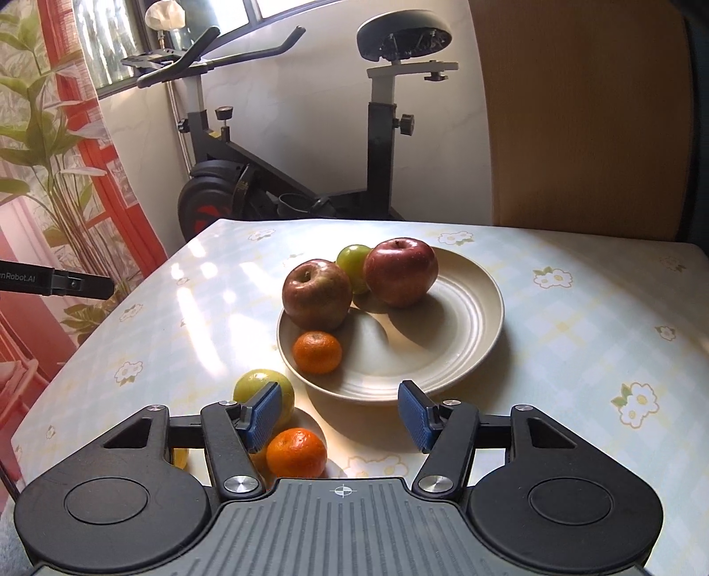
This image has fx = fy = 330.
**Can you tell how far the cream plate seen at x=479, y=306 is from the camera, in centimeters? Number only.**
28.0

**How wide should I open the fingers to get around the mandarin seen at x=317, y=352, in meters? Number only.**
0.041

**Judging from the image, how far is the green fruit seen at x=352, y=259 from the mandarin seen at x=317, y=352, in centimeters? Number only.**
11.0

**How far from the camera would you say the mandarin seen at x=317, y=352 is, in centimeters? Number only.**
25.6

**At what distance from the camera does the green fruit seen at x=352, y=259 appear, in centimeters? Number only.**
32.3

